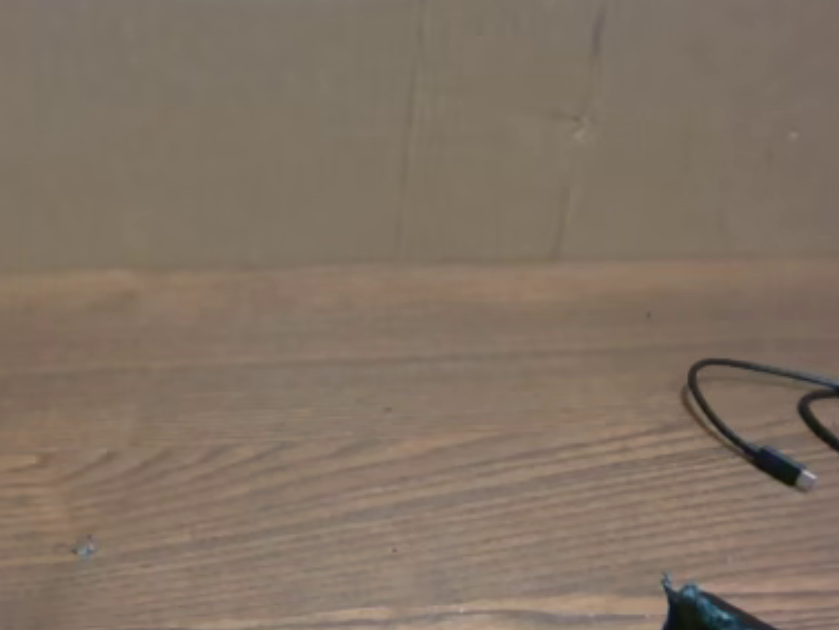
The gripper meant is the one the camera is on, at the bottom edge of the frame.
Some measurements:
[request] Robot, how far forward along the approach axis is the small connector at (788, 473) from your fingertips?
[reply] 25.3 cm
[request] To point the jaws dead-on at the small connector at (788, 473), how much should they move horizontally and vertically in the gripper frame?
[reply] Right: 25.2 cm, then down: 15.1 cm
